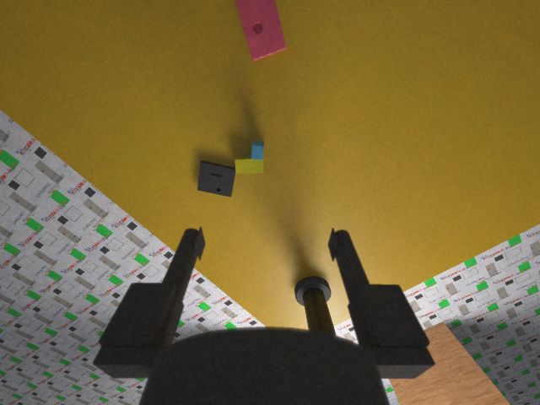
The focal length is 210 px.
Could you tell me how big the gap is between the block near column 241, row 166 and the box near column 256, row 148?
Roughly 0.6 cm
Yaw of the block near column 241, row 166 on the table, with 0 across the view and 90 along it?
Roughly 0 degrees
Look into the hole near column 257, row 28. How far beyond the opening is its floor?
Roughly 0.5 cm
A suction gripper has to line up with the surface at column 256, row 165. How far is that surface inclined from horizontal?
Roughly 0 degrees
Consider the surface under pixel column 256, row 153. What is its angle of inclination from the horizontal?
Roughly 0 degrees
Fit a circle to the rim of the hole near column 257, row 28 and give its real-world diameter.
Roughly 1.5 cm
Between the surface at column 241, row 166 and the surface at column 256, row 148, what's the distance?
Roughly 5.9 cm
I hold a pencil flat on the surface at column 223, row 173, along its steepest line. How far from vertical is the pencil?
Roughly 86 degrees
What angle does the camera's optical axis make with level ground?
Roughly 65 degrees
